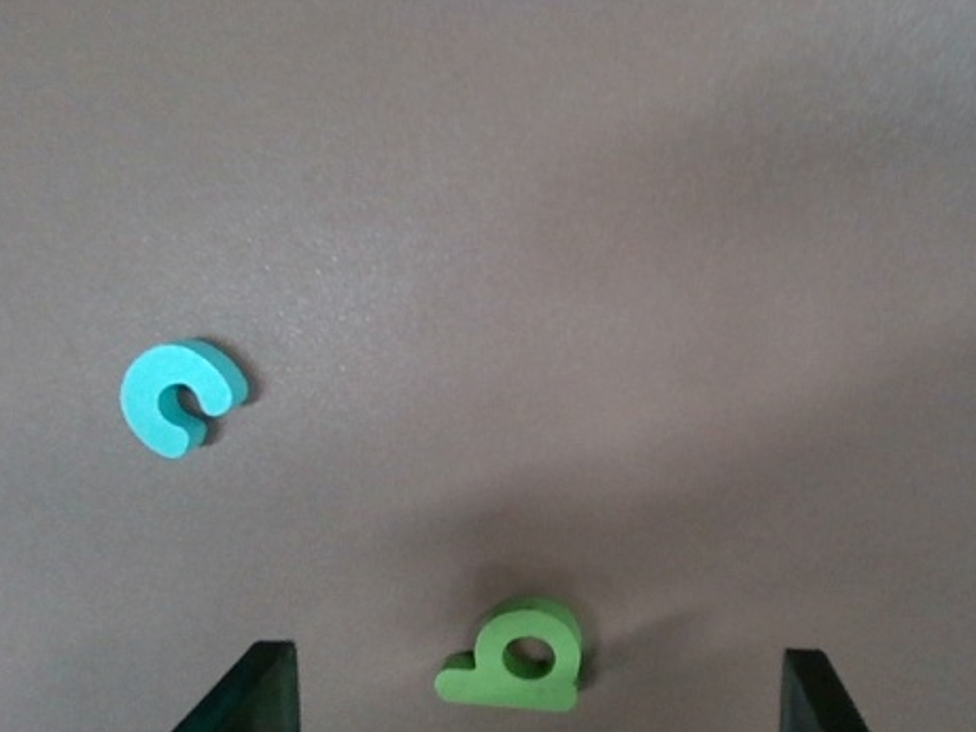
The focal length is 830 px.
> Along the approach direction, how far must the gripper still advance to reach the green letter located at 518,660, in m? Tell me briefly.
It's 0.025 m.
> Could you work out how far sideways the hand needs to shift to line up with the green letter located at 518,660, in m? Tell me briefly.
Around 0.007 m to the left.
